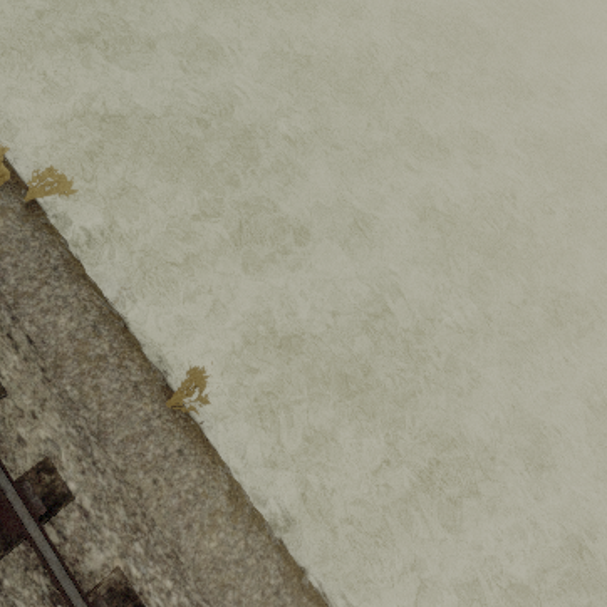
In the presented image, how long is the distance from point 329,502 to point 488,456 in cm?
330

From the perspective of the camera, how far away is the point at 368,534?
893 centimetres

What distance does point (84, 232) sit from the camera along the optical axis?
8673mm

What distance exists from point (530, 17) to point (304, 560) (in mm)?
19001

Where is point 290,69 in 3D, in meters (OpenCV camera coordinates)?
(-0.32, -5.77, 12.45)

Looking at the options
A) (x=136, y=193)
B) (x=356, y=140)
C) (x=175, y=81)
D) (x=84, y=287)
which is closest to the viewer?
(x=84, y=287)

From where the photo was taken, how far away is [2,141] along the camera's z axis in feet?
28.0

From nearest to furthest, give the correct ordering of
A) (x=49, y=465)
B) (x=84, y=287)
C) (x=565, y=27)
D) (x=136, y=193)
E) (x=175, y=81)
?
(x=49, y=465), (x=84, y=287), (x=136, y=193), (x=175, y=81), (x=565, y=27)

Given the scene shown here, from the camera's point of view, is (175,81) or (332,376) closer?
(332,376)

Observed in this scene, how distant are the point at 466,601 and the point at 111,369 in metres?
6.48

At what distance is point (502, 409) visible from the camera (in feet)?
35.8

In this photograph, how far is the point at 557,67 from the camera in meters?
17.5

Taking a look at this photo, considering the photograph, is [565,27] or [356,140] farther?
[565,27]

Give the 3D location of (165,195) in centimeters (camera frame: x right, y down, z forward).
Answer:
(-260, -205, 970)

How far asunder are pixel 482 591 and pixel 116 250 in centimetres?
796

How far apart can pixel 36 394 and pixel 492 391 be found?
8.20 metres

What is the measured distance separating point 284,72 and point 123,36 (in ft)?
12.5

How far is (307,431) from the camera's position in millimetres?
9160

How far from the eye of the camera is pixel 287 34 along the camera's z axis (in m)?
12.9

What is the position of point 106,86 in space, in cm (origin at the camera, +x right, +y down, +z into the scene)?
(-398, -438, 1008)

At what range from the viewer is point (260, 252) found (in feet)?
33.1

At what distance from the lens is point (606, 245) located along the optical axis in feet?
47.0

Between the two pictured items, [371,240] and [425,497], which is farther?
[371,240]
